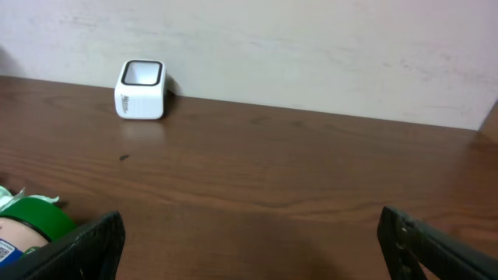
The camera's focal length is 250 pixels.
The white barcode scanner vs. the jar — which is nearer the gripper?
I'd say the jar.
